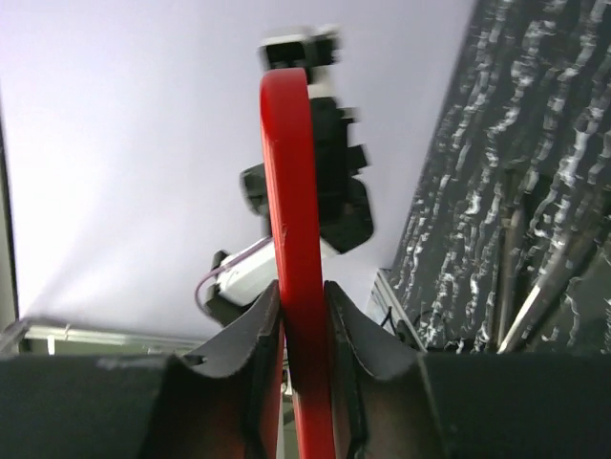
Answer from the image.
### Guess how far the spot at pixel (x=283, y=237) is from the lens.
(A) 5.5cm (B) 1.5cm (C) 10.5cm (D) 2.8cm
(C)

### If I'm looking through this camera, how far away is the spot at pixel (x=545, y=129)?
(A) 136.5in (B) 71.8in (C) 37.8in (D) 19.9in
(D)

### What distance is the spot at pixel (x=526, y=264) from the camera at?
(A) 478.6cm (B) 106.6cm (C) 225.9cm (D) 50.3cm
(D)

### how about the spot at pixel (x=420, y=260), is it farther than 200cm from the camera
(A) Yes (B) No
(B)

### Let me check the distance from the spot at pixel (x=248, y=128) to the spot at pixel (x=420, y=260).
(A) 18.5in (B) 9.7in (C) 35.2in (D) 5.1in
(A)

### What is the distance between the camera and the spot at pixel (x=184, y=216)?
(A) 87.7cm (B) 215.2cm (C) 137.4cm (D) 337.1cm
(A)

